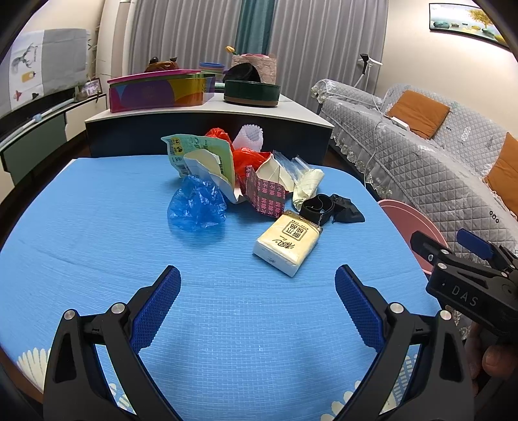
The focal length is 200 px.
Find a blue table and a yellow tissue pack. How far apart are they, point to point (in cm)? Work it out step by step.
Blue table: at (97, 233), depth ≈ 20.0 cm
Yellow tissue pack: at (288, 241), depth ≈ 20.9 cm
Offset in the image plane ≈ 24.7 cm
Depth offset = 20.9 - 20.0 = 0.9 cm
Distance = sqrt(offset in the image plane^2 + depth offset^2) = sqrt(24.7^2 + 0.9^2) = 24.7 cm
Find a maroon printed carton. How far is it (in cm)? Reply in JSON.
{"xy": [267, 194], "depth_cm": 27.0}
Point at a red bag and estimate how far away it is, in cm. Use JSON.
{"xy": [246, 155], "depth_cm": 29.1}
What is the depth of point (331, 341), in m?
0.149
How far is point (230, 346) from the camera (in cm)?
13.9
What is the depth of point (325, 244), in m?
0.251
